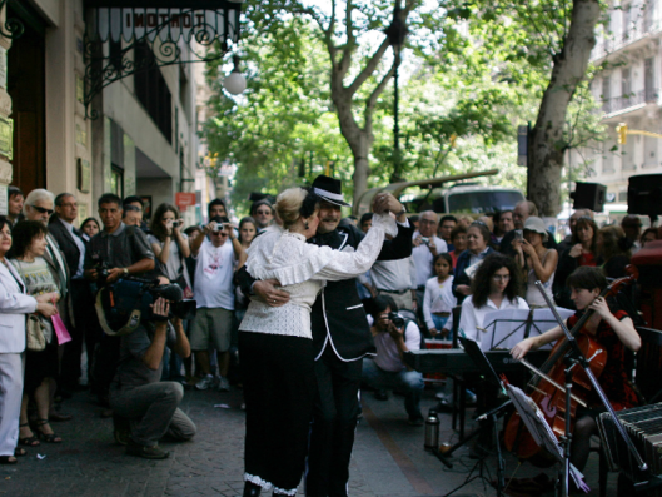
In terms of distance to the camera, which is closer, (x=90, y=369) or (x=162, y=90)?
(x=90, y=369)

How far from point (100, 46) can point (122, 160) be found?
367 centimetres

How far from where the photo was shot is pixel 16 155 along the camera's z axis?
10995 mm

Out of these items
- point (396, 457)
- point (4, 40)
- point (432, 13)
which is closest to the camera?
point (396, 457)

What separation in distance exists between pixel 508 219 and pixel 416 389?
3889 mm

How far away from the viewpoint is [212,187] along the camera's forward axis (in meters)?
73.2

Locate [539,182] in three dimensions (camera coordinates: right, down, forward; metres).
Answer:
(3.55, -1.12, 13.79)

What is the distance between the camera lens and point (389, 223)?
15.9 feet

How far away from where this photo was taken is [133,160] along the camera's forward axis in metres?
18.5

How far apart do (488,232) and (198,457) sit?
4.54 m

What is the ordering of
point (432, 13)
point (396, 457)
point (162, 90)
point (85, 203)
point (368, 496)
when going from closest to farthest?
1. point (368, 496)
2. point (396, 457)
3. point (85, 203)
4. point (432, 13)
5. point (162, 90)

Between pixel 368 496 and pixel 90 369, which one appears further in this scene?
pixel 90 369

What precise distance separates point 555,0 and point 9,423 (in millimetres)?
14525

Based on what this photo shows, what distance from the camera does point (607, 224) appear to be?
9.98 meters

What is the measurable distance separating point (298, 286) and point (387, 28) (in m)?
14.6

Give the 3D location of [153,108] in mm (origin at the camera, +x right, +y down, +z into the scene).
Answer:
(-5151, -4056, 23294)

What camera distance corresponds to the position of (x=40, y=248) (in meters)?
6.71

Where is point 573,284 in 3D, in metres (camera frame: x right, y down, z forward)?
(1.60, 0.24, 5.34)

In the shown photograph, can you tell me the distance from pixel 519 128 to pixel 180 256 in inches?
402

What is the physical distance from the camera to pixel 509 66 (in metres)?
22.5

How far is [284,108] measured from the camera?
3257 cm

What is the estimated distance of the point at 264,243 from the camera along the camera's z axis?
4890 mm
